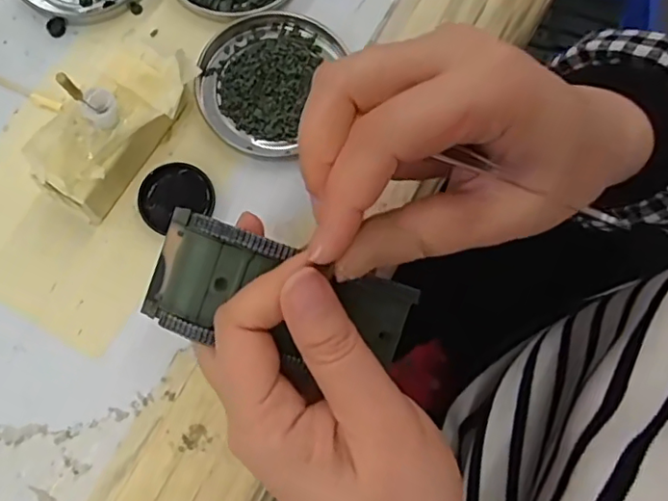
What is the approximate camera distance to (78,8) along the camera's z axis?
0.936 ft

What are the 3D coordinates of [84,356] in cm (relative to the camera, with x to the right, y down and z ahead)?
(-11.4, 4.9, 25.2)

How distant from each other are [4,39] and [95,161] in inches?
4.44

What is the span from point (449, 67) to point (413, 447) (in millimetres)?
118

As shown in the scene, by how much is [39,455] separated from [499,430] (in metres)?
0.253

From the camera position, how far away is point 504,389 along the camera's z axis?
37.2 cm

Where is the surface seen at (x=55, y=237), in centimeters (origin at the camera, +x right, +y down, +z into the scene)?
(-13.3, -0.6, 26.0)

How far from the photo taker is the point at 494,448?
36.2 cm

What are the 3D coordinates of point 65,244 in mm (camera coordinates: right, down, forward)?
(-128, -3, 260)

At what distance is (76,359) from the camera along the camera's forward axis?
9.89 inches

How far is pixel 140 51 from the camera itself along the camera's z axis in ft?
0.828

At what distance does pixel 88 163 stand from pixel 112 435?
11.9cm

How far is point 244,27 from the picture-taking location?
0.296 m

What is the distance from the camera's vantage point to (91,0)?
28.9cm

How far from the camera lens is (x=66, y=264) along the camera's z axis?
0.258 metres

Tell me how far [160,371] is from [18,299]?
0.075 meters

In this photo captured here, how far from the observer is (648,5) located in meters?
1.169

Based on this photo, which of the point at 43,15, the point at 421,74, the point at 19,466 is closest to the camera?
the point at 421,74

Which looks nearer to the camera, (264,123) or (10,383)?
(10,383)

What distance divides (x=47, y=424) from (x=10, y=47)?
0.630 ft

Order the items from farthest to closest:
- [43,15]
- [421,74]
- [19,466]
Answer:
1. [43,15]
2. [19,466]
3. [421,74]

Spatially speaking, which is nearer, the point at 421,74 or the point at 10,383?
the point at 421,74

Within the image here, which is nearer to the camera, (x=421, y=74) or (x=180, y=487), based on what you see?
(x=421, y=74)
